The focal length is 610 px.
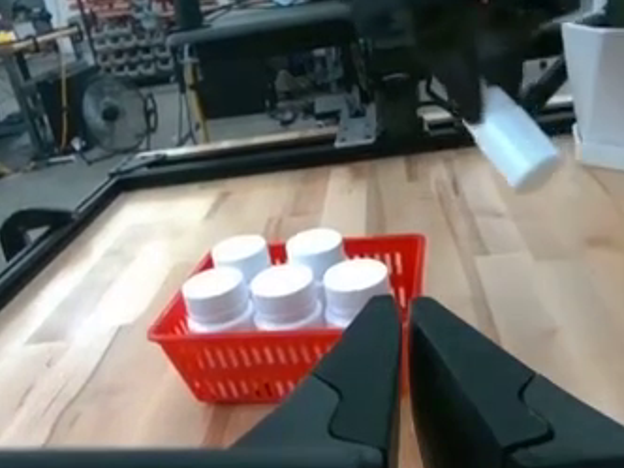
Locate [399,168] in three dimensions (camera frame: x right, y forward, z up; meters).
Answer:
(0.094, 0.639, 0.070)

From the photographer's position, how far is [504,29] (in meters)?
0.359

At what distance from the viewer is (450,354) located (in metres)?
0.080

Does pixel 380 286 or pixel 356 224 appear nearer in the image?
pixel 380 286

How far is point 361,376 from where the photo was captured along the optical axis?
0.242 ft

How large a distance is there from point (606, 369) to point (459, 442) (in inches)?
11.76

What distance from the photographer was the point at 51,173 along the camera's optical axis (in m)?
3.413

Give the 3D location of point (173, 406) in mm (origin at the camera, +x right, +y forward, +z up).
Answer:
(-80, 366, -101)

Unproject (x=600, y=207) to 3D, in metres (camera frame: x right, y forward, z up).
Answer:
(0.241, 0.493, 0.022)

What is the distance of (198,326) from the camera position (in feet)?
1.117

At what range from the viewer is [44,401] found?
0.395 metres

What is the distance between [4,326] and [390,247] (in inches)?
12.38

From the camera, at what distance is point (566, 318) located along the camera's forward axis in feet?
1.222

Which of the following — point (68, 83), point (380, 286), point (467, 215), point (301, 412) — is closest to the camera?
point (301, 412)

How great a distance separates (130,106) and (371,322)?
3.525 metres

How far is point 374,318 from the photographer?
96 millimetres

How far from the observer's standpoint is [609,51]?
519 millimetres

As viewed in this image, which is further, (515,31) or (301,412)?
(515,31)

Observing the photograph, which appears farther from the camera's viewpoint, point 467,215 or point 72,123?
point 72,123

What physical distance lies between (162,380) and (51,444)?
6.9cm

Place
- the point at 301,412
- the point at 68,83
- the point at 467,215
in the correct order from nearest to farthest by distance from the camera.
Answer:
the point at 301,412 → the point at 467,215 → the point at 68,83

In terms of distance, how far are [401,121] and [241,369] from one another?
0.437 metres

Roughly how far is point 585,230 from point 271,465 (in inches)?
18.98
